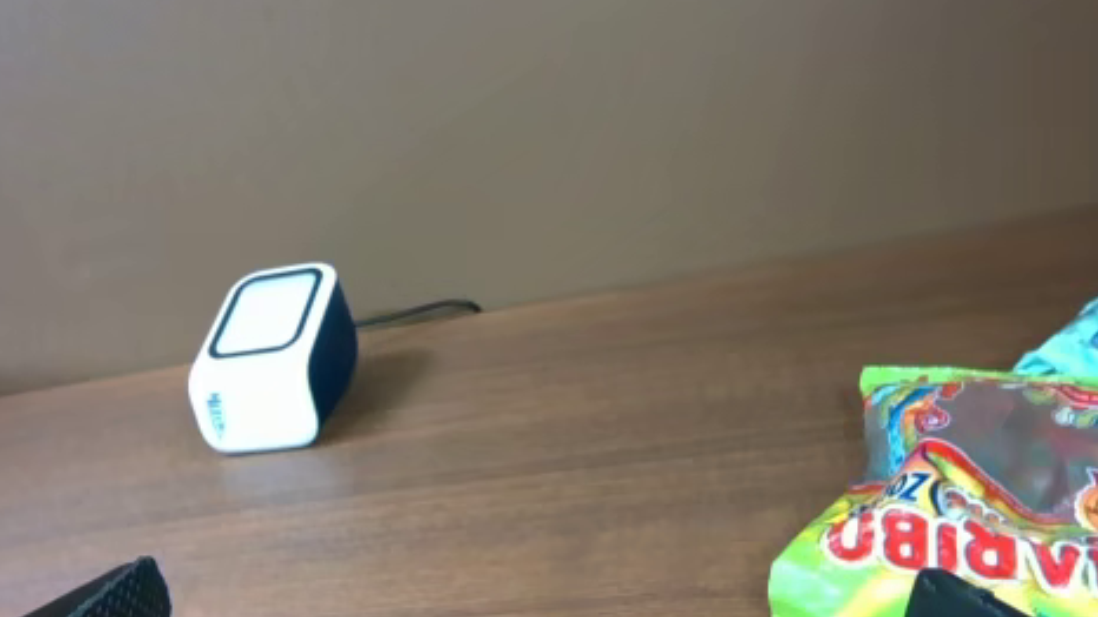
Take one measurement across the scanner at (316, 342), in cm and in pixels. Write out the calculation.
True size ≈ 11.3 cm
Opposite edges: (258, 271), (350, 384)
Size in the image = √((350 − 258)² + (384 − 271)²) = 146 px
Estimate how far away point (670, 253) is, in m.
0.623
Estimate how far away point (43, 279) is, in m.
0.672
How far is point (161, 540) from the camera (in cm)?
45.4
